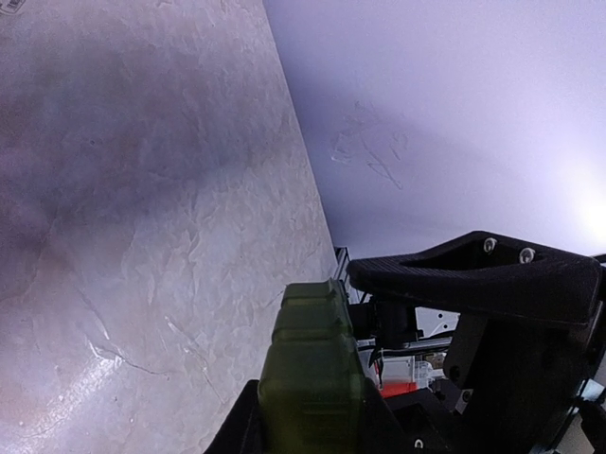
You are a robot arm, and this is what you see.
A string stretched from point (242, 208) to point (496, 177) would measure 52.4 cm.
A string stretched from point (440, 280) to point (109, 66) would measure 23.9 cm.
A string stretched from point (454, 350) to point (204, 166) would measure 24.5 cm.
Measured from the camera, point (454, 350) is 13.9 cm away.
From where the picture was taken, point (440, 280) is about 8.7 cm away.
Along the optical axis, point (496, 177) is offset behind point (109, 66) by 40.7 cm.
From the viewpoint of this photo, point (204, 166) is 28.8 cm away.
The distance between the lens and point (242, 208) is 34.4 cm.
